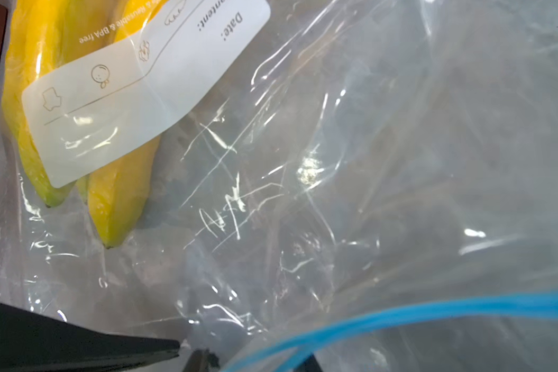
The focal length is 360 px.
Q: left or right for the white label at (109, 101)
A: The answer is left.
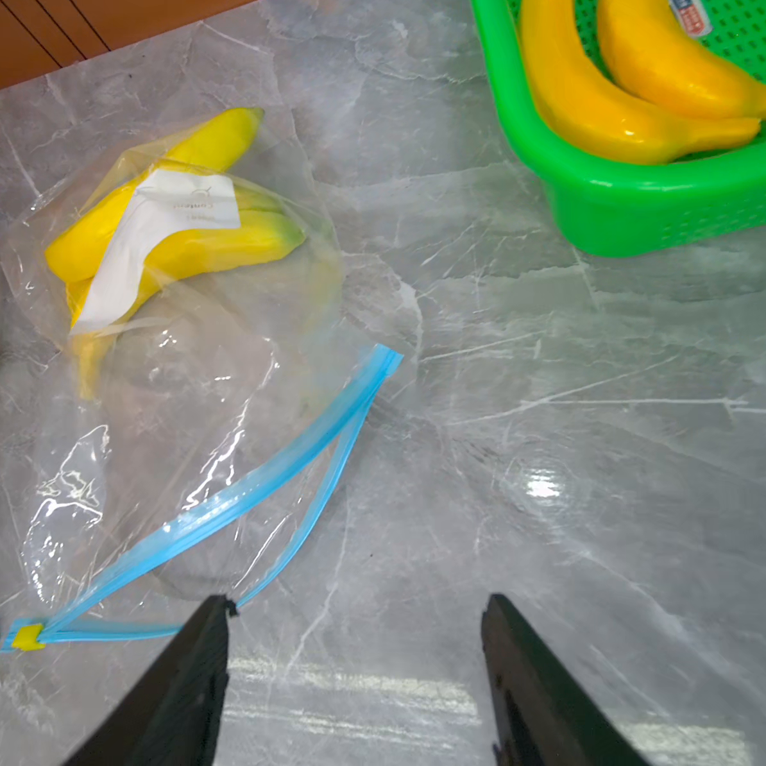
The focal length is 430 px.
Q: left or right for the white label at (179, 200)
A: The answer is left.
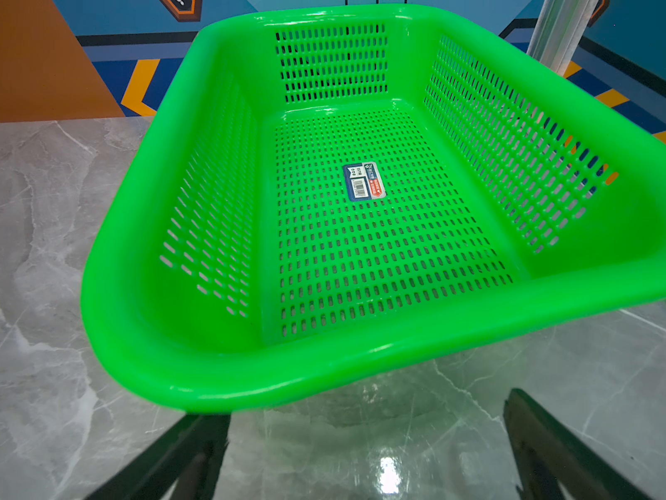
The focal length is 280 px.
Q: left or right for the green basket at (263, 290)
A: The answer is left.
